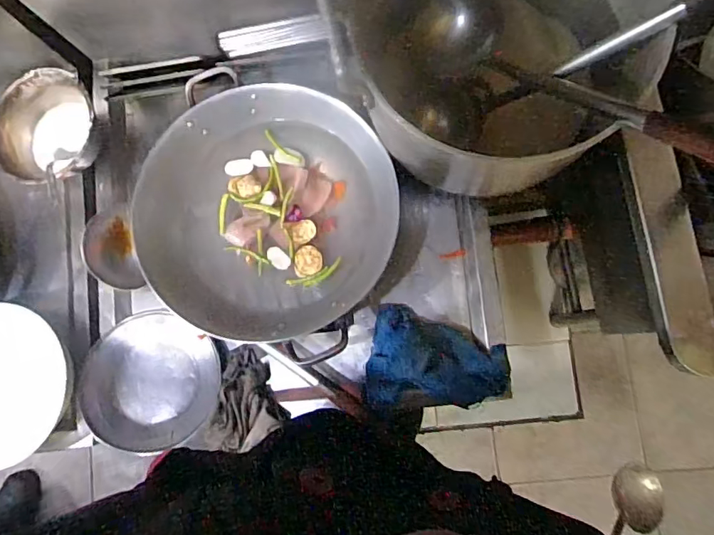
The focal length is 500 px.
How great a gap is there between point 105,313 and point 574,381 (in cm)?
123.9

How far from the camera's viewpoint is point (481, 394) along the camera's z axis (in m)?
0.701

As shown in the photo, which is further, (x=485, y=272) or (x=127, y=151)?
(x=127, y=151)

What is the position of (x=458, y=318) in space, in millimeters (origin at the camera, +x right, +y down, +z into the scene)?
(149, 75, 738)

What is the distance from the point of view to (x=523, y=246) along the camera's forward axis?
146.0 cm

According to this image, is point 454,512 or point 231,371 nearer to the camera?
point 454,512

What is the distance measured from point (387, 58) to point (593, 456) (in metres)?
1.226

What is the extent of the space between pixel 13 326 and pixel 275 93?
50.7 cm

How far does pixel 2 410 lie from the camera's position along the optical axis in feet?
2.383

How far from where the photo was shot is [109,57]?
2.714 ft

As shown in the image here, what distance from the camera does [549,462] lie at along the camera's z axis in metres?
1.409

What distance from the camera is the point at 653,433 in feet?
4.497

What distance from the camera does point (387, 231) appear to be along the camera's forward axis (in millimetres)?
680

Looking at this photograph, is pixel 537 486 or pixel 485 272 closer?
pixel 485 272

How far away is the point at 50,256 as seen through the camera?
33.27 inches

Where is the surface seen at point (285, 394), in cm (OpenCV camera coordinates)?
(-10.3, 18.2, 72.3)

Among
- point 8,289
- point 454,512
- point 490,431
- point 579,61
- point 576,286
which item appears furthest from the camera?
point 490,431

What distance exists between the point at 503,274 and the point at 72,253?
3.699 ft

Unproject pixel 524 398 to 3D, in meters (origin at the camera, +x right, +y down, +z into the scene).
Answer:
(0.501, 0.391, 1.505)

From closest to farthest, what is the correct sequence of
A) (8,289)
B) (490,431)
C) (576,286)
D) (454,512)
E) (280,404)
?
(454,512), (280,404), (8,289), (576,286), (490,431)

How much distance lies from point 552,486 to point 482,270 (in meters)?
0.956

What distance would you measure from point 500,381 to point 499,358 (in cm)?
3.2

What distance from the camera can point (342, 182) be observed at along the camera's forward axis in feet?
2.510
